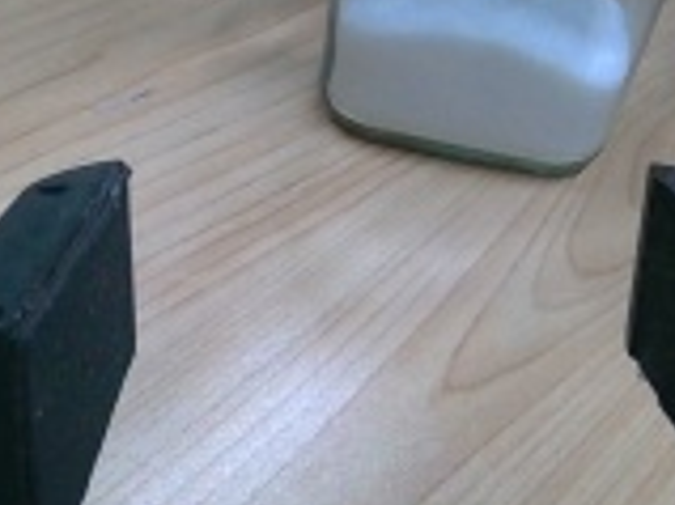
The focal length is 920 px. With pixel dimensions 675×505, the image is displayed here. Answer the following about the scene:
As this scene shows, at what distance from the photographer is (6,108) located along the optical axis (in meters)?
0.217

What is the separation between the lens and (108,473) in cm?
15.3

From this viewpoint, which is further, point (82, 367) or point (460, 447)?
point (460, 447)

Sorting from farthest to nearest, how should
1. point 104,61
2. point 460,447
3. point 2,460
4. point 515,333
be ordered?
point 104,61, point 515,333, point 460,447, point 2,460

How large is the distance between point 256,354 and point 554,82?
89 mm

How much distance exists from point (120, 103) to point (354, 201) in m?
0.064

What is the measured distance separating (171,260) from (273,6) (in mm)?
108

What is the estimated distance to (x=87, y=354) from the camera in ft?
0.277

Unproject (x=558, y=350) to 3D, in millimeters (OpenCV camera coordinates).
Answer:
(43, 19, 185)

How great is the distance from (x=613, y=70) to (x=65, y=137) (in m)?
0.125

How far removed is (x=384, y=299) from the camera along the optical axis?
7.42 inches

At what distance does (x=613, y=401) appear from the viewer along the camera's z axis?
177mm

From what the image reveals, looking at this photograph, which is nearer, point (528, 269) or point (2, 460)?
point (2, 460)

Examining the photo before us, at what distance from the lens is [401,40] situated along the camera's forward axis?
0.203 m

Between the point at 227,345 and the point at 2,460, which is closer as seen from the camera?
the point at 2,460

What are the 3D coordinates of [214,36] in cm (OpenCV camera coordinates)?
(-3.4, -6.0, 25.0)

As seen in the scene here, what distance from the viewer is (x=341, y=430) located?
165 mm

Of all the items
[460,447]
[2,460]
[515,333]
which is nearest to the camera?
[2,460]

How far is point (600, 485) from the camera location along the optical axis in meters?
0.164

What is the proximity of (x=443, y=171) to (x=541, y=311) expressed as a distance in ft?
0.150

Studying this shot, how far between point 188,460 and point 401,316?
0.172 feet

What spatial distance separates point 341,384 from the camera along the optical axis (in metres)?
0.172

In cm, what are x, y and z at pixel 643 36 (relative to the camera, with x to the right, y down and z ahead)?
(6.7, -4.8, 20.1)
